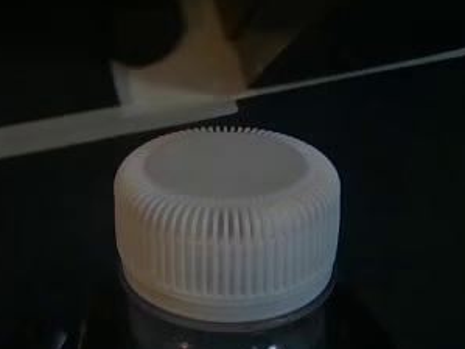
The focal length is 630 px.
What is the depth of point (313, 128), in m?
0.60
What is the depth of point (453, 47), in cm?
62.7
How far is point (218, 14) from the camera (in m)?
0.61
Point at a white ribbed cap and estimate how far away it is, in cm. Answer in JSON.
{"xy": [227, 215], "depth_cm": 6.8}
